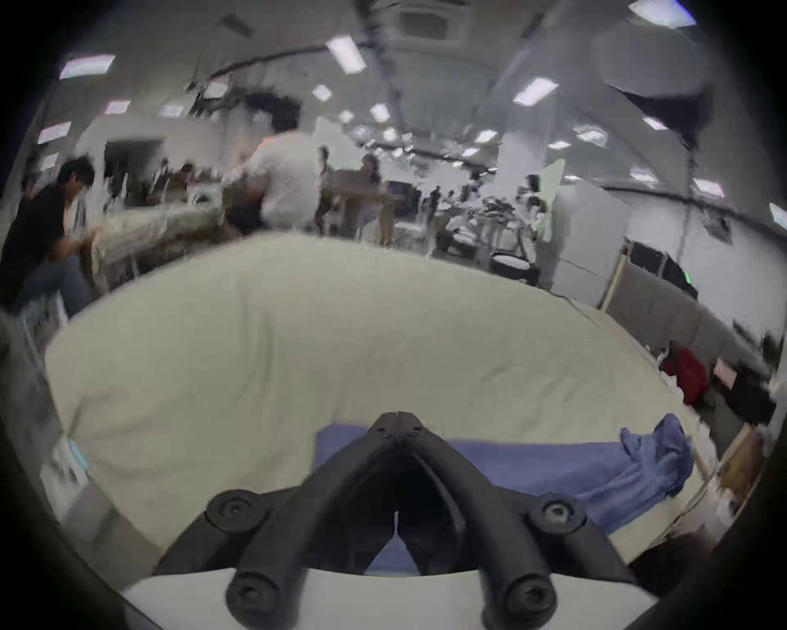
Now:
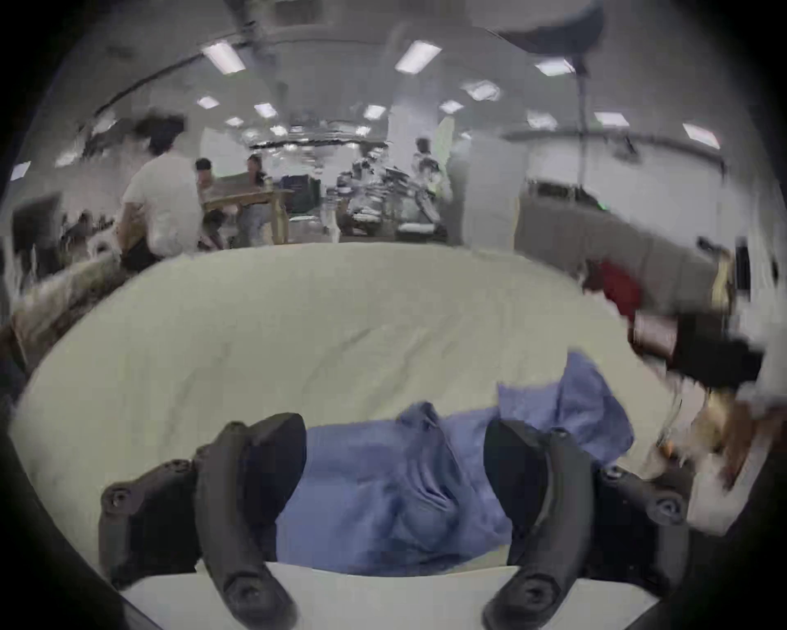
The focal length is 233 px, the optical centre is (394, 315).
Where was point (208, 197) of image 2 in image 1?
[323, 183]
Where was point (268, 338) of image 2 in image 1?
[425, 349]
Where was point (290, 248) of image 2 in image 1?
[413, 258]
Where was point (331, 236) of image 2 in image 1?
[426, 248]
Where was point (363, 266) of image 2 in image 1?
[487, 297]
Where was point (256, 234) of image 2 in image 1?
[360, 229]
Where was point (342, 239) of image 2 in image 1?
[437, 254]
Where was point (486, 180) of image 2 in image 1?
[586, 230]
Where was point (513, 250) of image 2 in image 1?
[605, 313]
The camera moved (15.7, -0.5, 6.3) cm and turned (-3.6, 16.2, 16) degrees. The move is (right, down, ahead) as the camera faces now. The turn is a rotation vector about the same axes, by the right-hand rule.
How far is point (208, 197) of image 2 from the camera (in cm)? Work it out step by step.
Same point in image 1: (323, 183)
Lens distortion: too large to triangulate
Estimated depth ≈ 121.0 cm
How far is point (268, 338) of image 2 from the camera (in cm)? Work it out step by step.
Same point in image 1: (425, 349)
Lens distortion: too large to triangulate
Estimated depth ≈ 34.8 cm
